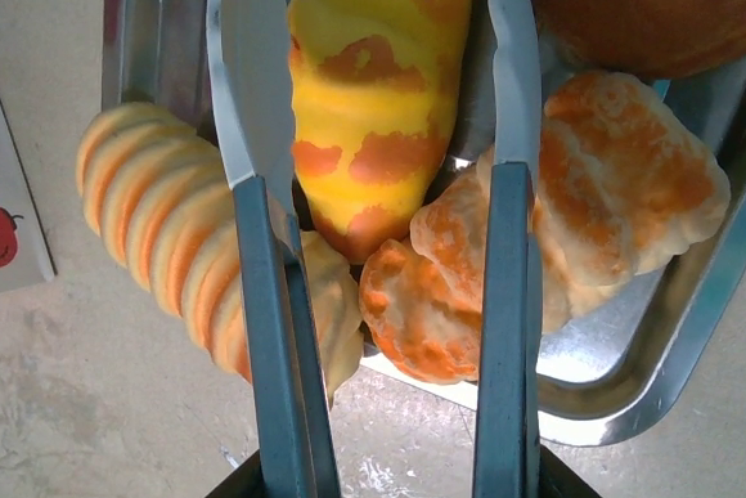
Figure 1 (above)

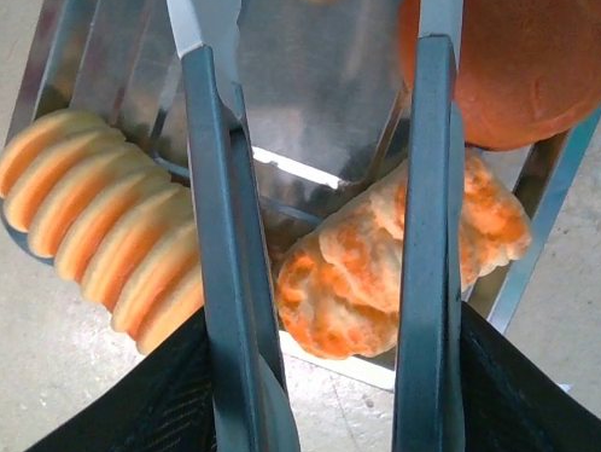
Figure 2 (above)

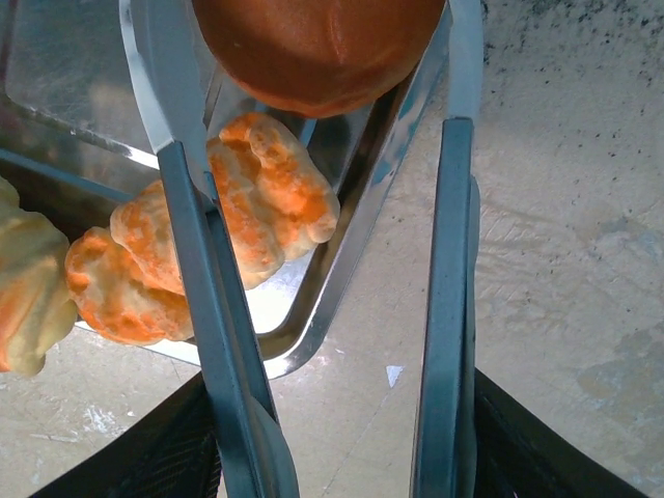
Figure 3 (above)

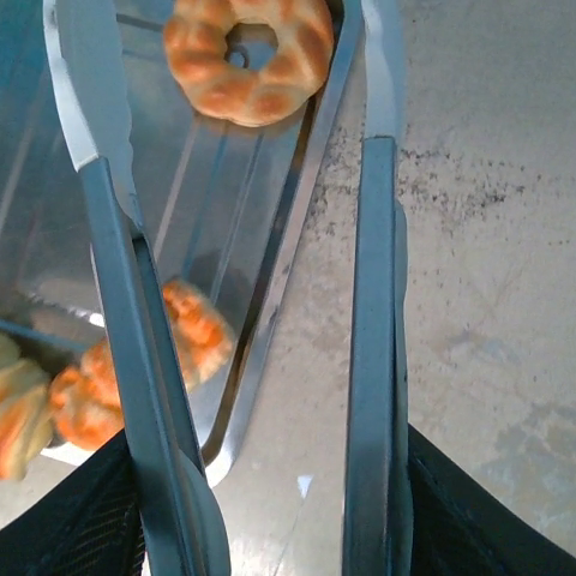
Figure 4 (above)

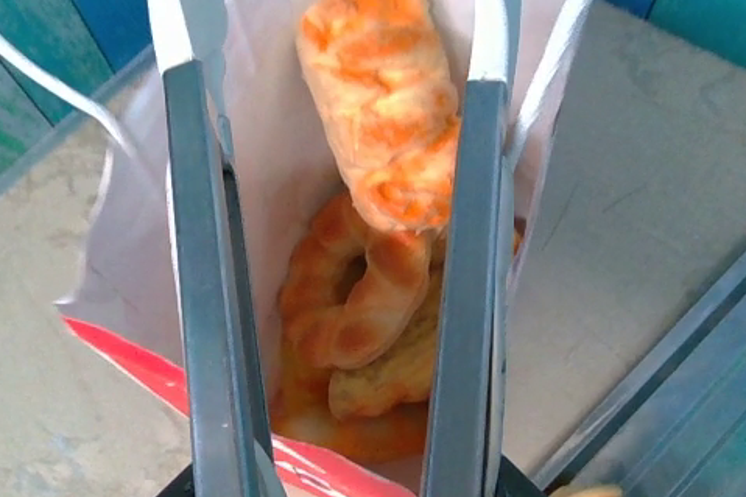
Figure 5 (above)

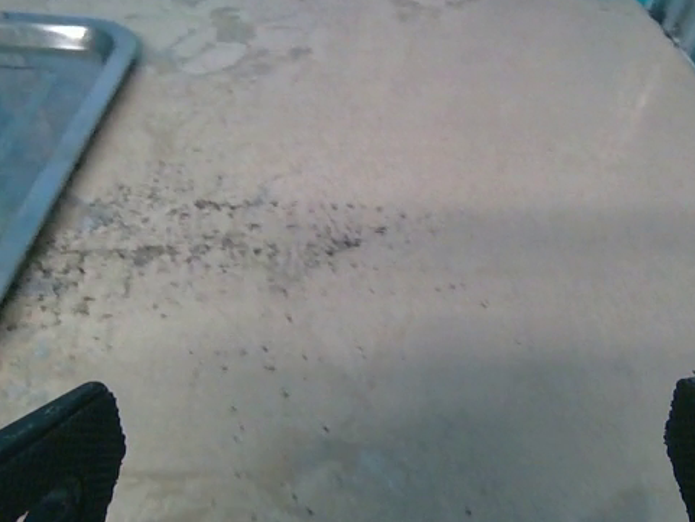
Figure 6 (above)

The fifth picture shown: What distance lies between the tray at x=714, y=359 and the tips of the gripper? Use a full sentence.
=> The distance separating the tray at x=714, y=359 from the fingertips is 38.8 cm.
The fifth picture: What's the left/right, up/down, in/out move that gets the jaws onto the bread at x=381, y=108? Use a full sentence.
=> Expressed in the hand's own frame, the displacement to the bread at x=381, y=108 is 1.3 cm to the right, 1.7 cm up and 19.2 cm forward.
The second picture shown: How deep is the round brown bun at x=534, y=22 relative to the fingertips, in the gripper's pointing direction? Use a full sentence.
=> Projected onto the approach axis, the distance from the fingertips to the round brown bun at x=534, y=22 comes to 10.6 cm.
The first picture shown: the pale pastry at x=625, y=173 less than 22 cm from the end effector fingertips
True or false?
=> True
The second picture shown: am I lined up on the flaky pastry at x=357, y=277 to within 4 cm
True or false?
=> False
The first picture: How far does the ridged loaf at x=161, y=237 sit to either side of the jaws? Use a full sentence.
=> In the left-right direction, the ridged loaf at x=161, y=237 is displaced from the claw by 8.4 cm to the left.
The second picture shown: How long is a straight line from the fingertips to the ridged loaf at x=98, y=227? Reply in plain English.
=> Distance from the fingertips to the ridged loaf at x=98, y=227: 13.2 cm.
